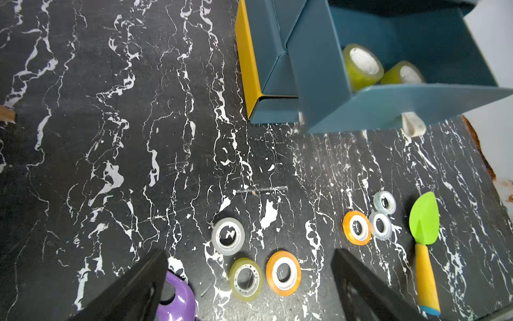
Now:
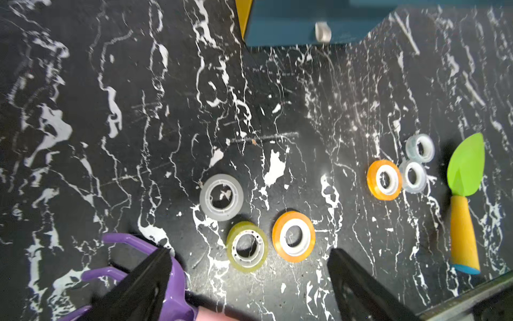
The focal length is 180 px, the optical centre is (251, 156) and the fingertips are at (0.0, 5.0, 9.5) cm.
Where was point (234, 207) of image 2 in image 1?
[237, 245]
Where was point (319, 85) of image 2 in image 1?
[303, 151]
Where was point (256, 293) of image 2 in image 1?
out of view
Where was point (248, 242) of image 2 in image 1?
[246, 275]
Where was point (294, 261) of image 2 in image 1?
[284, 295]
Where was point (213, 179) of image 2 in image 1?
[222, 221]
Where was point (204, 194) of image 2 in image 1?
[215, 233]
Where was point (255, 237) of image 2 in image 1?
[252, 271]
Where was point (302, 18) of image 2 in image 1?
[290, 109]
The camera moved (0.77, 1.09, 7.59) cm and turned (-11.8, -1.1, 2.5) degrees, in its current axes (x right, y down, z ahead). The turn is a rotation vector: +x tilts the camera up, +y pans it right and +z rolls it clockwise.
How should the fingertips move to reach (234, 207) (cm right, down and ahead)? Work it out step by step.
Same point in image 1: (237, 245)
Lens distortion: small
With the camera's turn undone = (237, 245) rotated by (11.8, 1.1, -2.5) degrees = (244, 203)
Parallax in x = 244 - 234 = 10 px
Pixels from centre = 244 - 251 = -7 px
Depth = (focal length * move right - pixels from centre * move ahead) / parallax = (180 * 0.77 - (-7) * 7.59) / 10 = (138.6 - (-53.13)) / 10 = 191.73 / 10 = 19.2 cm
Right of the camera ≈ -1.7 cm
Down from the camera ≈ 5.1 cm
Offset = (right, down, depth) - fingertips = (-1.7, 5.1, 19.2) - (0.0, 5.0, 9.5) = (-1.7, 0.1, 9.7) cm
Between the fingers? no
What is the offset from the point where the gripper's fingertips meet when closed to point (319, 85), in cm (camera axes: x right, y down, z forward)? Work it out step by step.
Same point in image 1: (303, 151)
Lens distortion: small, but non-square pixels can throw off triangulation
Depth ≈ 25.5 cm
Right of the camera ≈ 9.7 cm
Down from the camera ≈ -9.5 cm
Offset = (right, down, depth) - fingertips = (9.7, -9.5, 25.5) - (0.0, 5.0, 9.5) = (9.7, -14.5, 16.0) cm
Between the fingers? no
